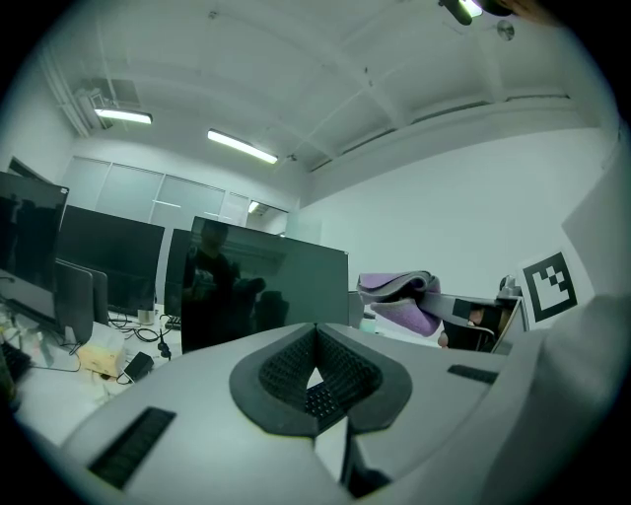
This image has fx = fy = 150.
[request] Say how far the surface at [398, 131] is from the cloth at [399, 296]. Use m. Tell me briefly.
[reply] That's roughly 2.91 m.
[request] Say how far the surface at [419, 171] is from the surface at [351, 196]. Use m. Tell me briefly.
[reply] That's roughly 1.14 m.
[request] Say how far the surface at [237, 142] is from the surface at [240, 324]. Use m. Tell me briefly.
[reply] That's roughly 2.75 m.
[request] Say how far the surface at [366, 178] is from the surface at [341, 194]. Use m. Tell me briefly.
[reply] That's roughly 0.54 m.
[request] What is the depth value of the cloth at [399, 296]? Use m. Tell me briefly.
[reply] Roughly 0.18 m.
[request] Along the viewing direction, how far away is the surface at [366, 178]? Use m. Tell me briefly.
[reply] 2.32 m from the camera.
